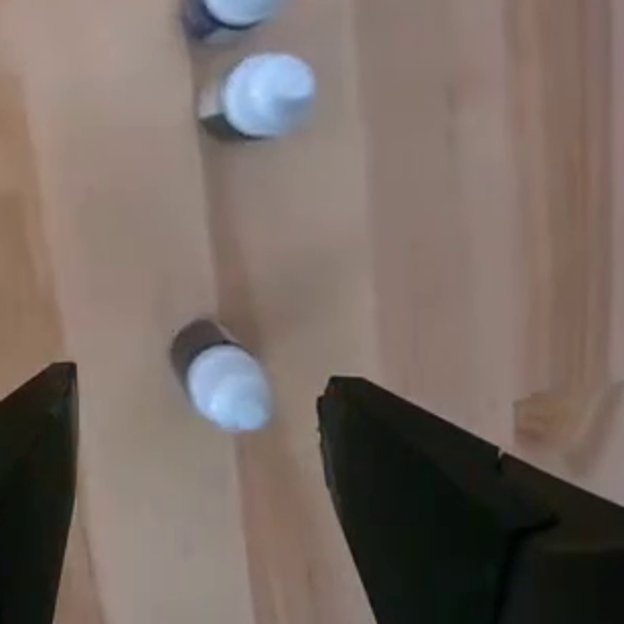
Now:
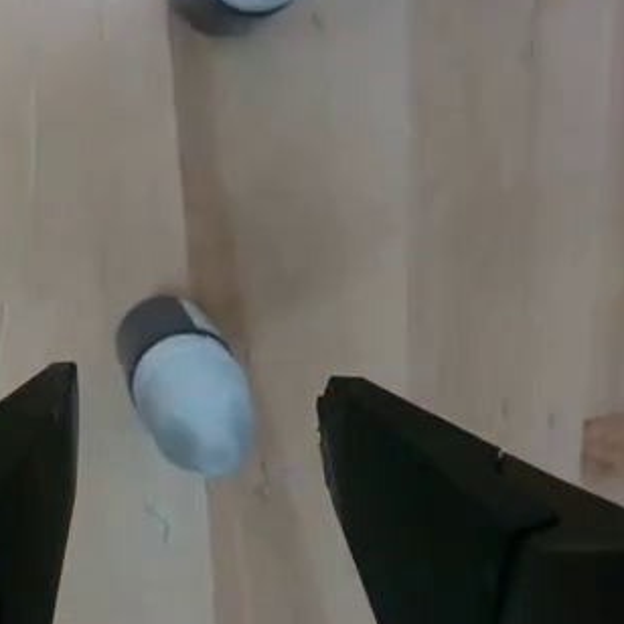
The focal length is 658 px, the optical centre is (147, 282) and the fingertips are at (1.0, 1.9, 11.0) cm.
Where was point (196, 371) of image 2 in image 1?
[229, 371]
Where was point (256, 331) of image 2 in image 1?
[268, 342]
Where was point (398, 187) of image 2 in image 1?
[363, 237]
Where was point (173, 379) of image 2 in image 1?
[213, 378]
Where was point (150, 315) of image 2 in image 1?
[194, 333]
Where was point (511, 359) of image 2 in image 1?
[456, 356]
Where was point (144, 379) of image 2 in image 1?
[193, 379]
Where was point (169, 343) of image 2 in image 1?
[209, 352]
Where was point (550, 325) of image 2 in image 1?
[482, 329]
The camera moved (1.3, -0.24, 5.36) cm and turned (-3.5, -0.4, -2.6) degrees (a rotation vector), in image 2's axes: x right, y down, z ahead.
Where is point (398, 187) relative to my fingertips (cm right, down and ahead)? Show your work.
Match in image 1: (363, 237)
Lens distortion: small
Corrected for the turn = (363, 237) rotated by (3.5, 0.4, 2.6) degrees = (372, 206)
Parallax in x = 372 - 398 = -26 px
Pixels from centre = 372 - 147 = 225 px
Depth = (focal length * move right - pixels from centre * move ahead) / parallax = (658 * 1.3 - 225 * 5.36) / (-26) = (855.4 - 1206) / (-26) = -350.6 / (-26) = 13.5 cm
Right of the camera = (x - centre x) * depth / focal length = (398 - 147) * 13.5 / 658 = 5.1 cm
Down from the camera = (y - centre y) * depth / focal length = (187 - 282) * 13.5 / 658 = -1.9 cm
Offset = (right, down, depth) - fingertips = (5.1, -1.9, 13.5) - (1.0, 1.9, 11.0) = (4.1, -3.8, 2.5) cm
Between the fingers? no
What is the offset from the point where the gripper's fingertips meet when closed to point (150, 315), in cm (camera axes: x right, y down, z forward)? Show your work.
Match in image 1: (194, 333)
Lens distortion: small
Corrected for the turn = (194, 333) rotated by (3.5, 0.4, 2.6) degrees = (197, 295)
Parallax in x = 197 - 150 = 47 px
Pixels from centre = 197 - 147 = 50 px
Depth = (focal length * move right - pixels from centre * move ahead) / parallax = (658 * 1.3 - 50 * 5.36) / 47 = (855.4 - 268) / 47 = 587.4 / 47 = 12.5 cm
Right of the camera = (x - centre x) * depth / focal length = (150 - 147) * 12.5 / 658 = 0.1 cm
Down from the camera = (y - centre y) * depth / focal length = (315 - 282) * 12.5 / 658 = 0.6 cm
Offset = (right, down, depth) - fingertips = (0.1, 0.6, 12.5) - (1.0, 1.9, 11.0) = (-0.9, -1.3, 1.5) cm
Between the fingers? no
